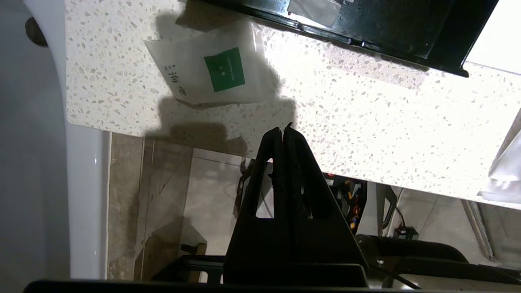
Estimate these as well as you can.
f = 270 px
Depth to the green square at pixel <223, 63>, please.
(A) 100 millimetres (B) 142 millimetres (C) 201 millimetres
C
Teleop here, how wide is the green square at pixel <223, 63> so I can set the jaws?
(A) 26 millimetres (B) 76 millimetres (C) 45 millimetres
A
